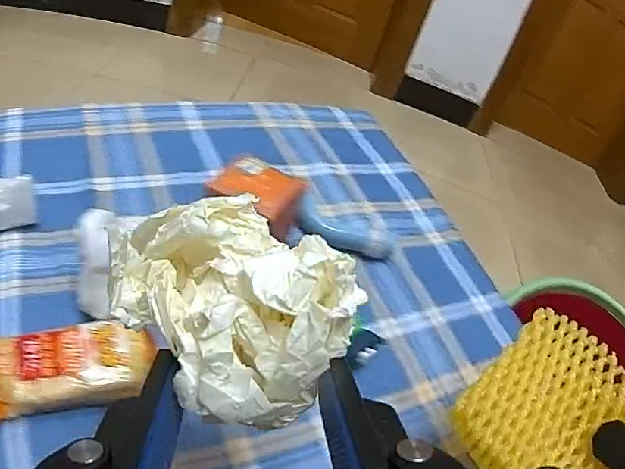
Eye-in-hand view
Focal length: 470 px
How much jaw opening does the paper at (251, 315) require? Tell me briefly. Answer: Looks like 44 mm.
From the camera's point of view, is the orange box at (276, 192) or the paper at (251, 315) farther away? Tell me briefly. Answer: It's the orange box.
